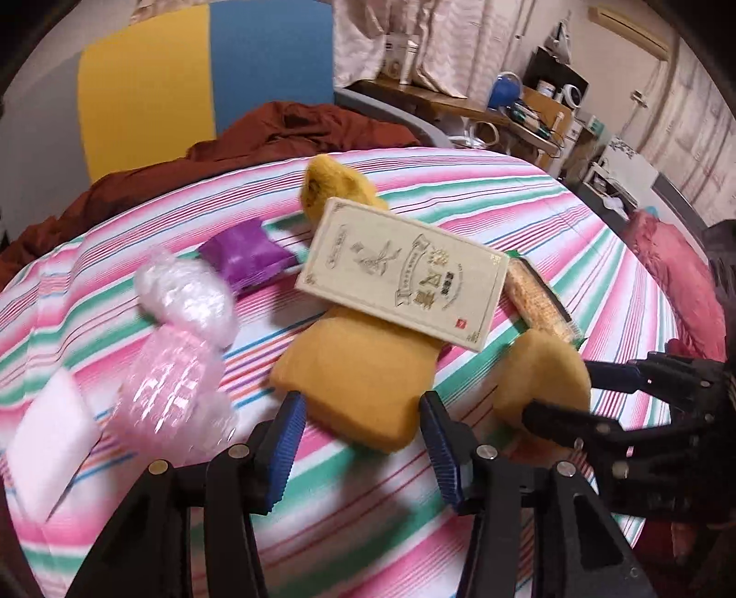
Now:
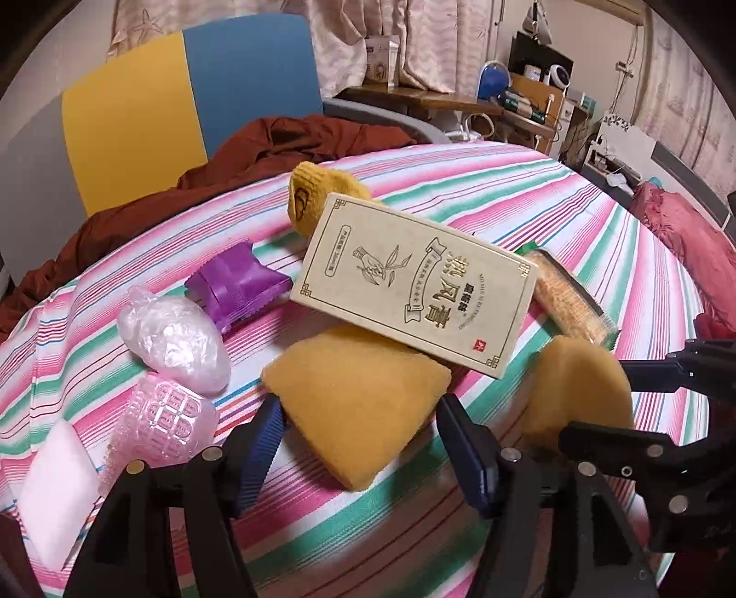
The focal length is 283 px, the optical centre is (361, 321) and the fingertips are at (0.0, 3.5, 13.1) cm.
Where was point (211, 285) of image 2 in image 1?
[226, 252]
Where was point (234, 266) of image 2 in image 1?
[247, 238]
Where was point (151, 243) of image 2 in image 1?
[161, 209]
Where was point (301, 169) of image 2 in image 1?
[316, 163]
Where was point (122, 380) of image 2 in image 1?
[128, 333]
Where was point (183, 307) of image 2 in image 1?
[202, 268]
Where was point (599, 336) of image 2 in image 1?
[564, 340]
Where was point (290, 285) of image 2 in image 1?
[295, 261]
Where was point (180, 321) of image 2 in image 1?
[200, 280]
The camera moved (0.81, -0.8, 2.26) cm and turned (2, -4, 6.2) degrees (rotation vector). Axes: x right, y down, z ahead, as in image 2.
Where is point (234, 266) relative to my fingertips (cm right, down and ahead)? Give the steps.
In image 1: (247, 238)
Lens distortion: small
With the camera's turn undone = (247, 238) rotated by (-2, 4, -6.2) degrees = (263, 262)
Shift in x = 263 - 234 = 29 px
Pixels from centre = 263 - 361 = -98 px
Depth = (focal length * move right - pixels from centre * move ahead) / shift = (283 * 0.81 - (-98) * 2.26) / 29 = (229.23 - (-221.48)) / 29 = 450.71 / 29 = 15.5 cm
Right of the camera ~ -7.6 cm
Down from the camera ~ -3.3 cm
From the fingertips = (right, down, depth) - fingertips = (-7.6, -3.3, 15.5) - (0.0, 3.5, 13.1) = (-7.6, -6.8, 2.4) cm
Between the fingers? no
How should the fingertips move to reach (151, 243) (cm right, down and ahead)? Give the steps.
In image 1: (161, 209)
Lens distortion: large, but it has little effect on this depth
With the camera's turn undone = (161, 209) rotated by (-2, 4, -6.2) degrees = (182, 245)
Shift in x = 182 - 151 = 31 px
Pixels from centre = 182 - 361 = -179 px
Depth = (focal length * move right - pixels from centre * move ahead) / shift = (283 * 0.81 - (-179) * 2.26) / 31 = (229.23 - (-404.54)) / 31 = 633.77 / 31 = 20.4 cm
Right of the camera ~ -19.7 cm
Down from the camera ~ -7.4 cm
From the fingertips = (right, down, depth) - fingertips = (-19.7, -7.4, 20.4) - (0.0, 3.5, 13.1) = (-19.7, -10.9, 7.3) cm
Between the fingers? no
